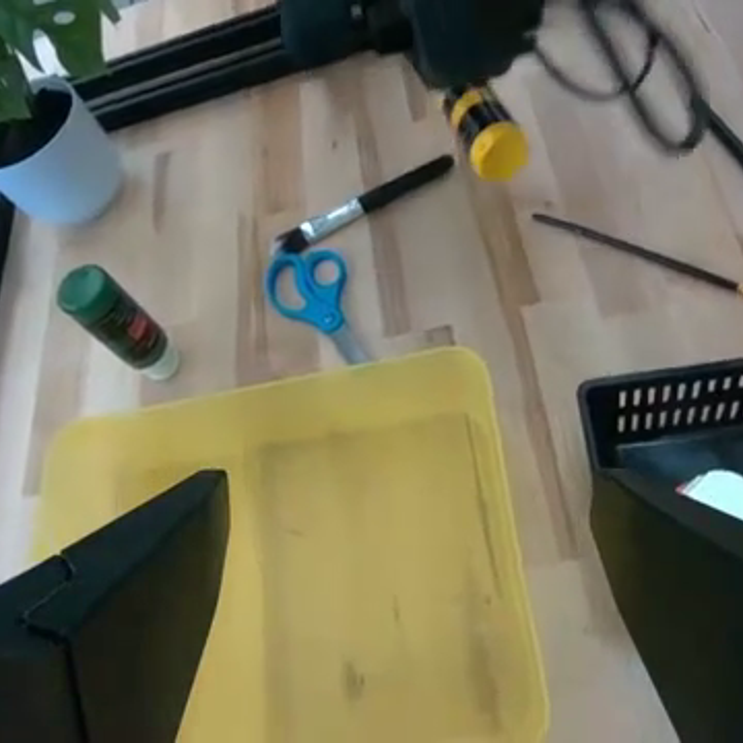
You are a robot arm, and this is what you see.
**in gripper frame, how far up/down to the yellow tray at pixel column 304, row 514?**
Down 0.155 meters

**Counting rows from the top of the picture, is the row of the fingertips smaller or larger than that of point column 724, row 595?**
Smaller

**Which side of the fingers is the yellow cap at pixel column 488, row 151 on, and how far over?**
Right 0.067 meters

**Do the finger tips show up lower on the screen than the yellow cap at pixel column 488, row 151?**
Yep

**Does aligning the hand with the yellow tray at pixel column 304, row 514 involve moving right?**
Nope

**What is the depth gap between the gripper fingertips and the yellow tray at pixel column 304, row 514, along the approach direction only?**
Approx. 0.246 meters

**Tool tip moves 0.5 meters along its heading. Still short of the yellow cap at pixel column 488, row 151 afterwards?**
Nope

